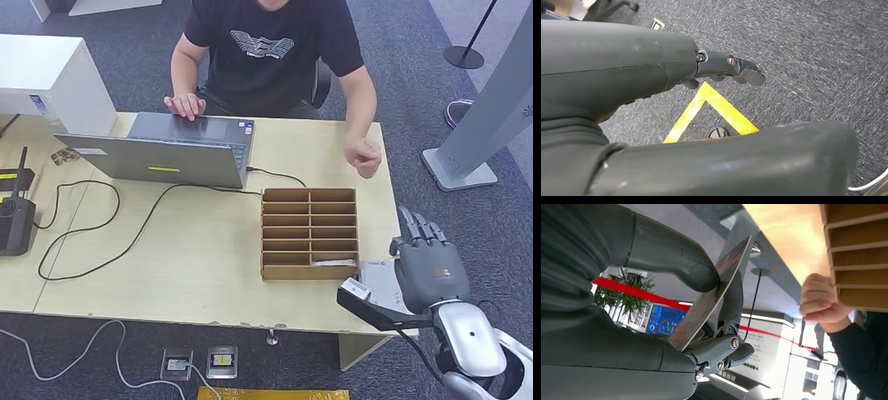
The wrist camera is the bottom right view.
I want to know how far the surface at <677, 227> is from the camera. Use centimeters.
201.5
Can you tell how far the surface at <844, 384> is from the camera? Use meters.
1.642
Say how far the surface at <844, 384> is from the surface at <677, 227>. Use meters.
2.354
